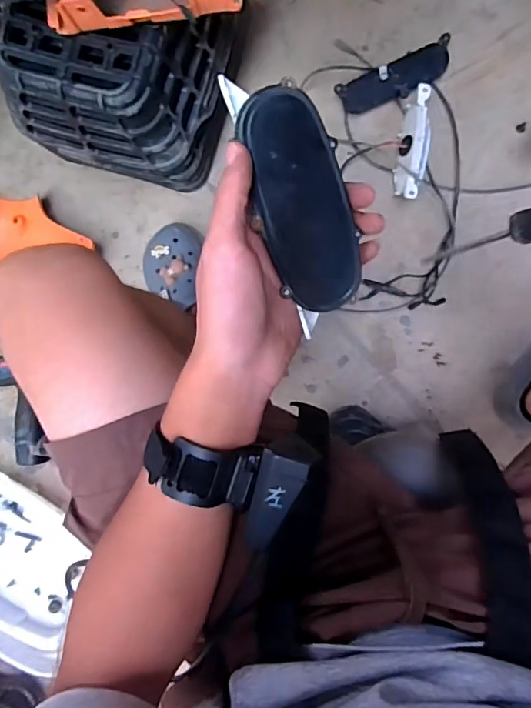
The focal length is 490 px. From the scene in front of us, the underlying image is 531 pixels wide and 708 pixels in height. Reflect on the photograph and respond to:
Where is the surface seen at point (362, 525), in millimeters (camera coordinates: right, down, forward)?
(74, 131, 374)

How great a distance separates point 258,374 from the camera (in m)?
0.292

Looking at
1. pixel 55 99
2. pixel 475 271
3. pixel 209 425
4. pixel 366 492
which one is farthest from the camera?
pixel 475 271

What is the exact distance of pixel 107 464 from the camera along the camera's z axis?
33.5 centimetres

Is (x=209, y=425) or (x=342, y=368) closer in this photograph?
(x=209, y=425)

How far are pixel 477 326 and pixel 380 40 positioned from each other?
444 millimetres

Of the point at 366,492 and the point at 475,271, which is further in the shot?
the point at 475,271

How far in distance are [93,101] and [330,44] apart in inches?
14.92

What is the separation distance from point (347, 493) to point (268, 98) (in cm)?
30.1

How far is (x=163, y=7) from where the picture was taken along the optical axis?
55.5 cm

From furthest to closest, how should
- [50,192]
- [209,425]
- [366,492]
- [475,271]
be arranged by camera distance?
[50,192]
[475,271]
[366,492]
[209,425]

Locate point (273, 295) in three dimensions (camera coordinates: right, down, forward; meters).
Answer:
(0.005, -0.036, 0.306)

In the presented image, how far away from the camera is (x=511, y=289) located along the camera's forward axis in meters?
0.691

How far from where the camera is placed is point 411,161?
26.92 inches

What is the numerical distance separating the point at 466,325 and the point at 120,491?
22.35 inches

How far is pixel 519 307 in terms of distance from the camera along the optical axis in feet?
2.262

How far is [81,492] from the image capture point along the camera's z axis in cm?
35.0

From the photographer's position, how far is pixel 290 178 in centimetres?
27.8

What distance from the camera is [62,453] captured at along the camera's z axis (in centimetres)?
34.7

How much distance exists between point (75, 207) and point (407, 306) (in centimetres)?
55.3

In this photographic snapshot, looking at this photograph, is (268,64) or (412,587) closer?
(412,587)

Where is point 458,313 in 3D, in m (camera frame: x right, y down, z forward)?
(0.282, -0.059, 0.722)

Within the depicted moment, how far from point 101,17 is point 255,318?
46.1 centimetres
